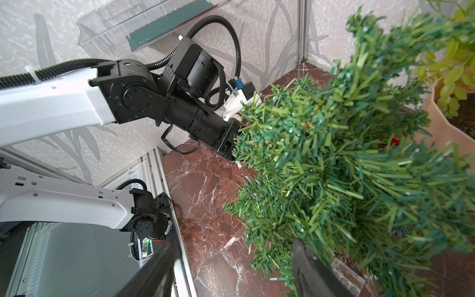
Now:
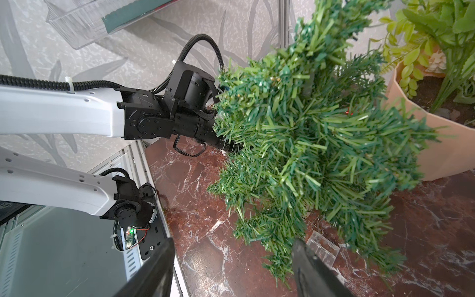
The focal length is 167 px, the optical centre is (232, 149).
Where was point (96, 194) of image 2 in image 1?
[115, 209]
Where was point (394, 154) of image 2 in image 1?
[443, 206]
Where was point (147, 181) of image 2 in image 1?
[163, 191]
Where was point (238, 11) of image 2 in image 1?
[257, 22]
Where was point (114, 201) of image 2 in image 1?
[132, 215]
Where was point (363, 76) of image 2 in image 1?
[401, 106]
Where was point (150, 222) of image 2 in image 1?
[165, 233]
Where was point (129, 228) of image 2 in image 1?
[145, 238]
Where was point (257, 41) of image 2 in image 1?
[274, 51]
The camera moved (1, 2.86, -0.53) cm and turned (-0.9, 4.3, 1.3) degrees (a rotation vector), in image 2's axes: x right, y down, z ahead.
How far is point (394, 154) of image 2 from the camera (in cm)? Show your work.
Match in image 1: (443, 206)
Lens distortion: small
With the camera's turn undone = (443, 206) rotated by (0.9, -4.3, -1.3) degrees = (413, 194)
Parallax in y = 194 − 154 = 40 px
Pixels from centre = 194 − 149 = 45 px
Depth = (focal length × move down − pixels from centre × move ahead) ÷ parallax = (167 × 2.86 − 45 × (-0.53)) ÷ 40 = (477.62 − (-23.85)) ÷ 40 = 501.47 ÷ 40 = 12.5 cm
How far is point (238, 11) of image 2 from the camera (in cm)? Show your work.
Match in image 1: (257, 22)
Lens distortion: small, but non-square pixels can throw off triangulation
Depth ≈ 58.7 cm
